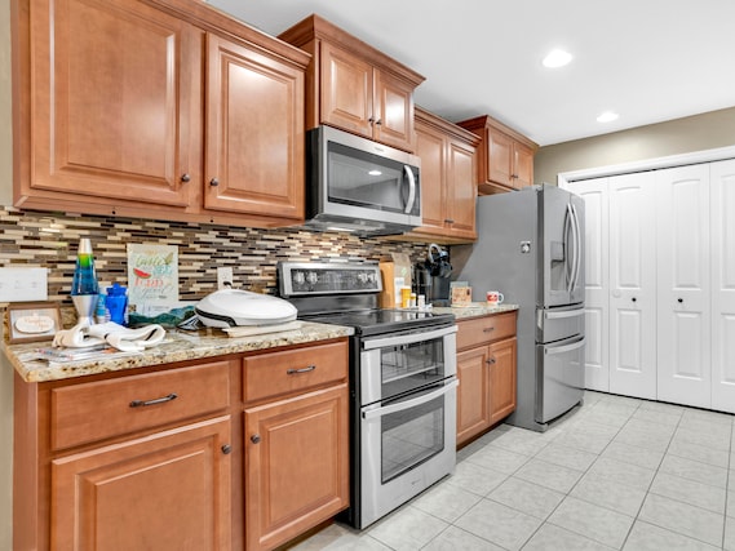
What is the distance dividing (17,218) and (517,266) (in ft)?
9.29

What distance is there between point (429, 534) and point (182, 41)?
226 centimetres

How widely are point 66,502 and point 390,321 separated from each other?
1.30 meters

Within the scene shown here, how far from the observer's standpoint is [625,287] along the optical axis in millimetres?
3677

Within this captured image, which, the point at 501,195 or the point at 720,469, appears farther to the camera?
the point at 501,195

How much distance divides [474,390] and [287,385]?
149 centimetres

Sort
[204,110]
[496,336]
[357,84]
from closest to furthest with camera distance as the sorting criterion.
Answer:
[204,110] < [357,84] < [496,336]

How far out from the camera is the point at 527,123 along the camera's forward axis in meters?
3.49

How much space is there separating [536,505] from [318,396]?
1.25m

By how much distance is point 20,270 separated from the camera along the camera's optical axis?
1527 mm

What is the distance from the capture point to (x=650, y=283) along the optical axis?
3.55 m

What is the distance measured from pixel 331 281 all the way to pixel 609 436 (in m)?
2.20

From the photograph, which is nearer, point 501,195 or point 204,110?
point 204,110

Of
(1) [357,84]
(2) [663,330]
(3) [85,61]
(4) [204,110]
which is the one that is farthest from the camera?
(2) [663,330]

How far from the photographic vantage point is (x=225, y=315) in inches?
61.7

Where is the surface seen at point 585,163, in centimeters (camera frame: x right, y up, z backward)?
(206, 106, -385)

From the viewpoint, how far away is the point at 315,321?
201cm

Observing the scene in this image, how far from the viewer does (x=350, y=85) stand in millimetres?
2169

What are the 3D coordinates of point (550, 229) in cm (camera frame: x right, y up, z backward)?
(133, 34, -296)

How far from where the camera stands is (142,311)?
5.91 ft

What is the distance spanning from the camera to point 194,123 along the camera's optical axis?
1.67 metres

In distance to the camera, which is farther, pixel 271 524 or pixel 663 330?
pixel 663 330

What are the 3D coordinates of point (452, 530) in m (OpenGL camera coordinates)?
(0.38, -1.13, -1.82)
